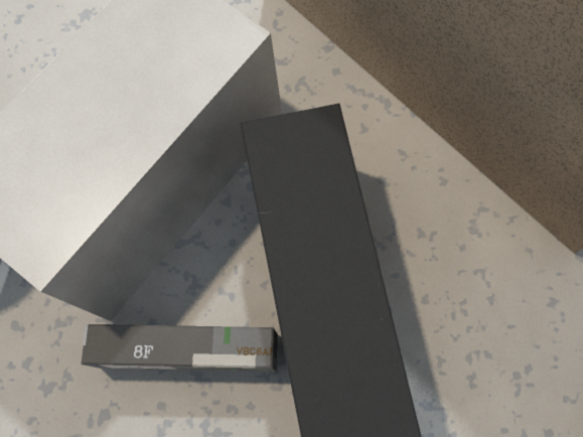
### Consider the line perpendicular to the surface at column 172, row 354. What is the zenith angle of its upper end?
0°

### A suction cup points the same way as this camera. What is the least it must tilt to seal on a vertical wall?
74°

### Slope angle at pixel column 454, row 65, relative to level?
90°

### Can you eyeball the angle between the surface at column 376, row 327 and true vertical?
90°

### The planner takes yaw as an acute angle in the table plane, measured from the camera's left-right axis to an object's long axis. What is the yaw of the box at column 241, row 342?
2°

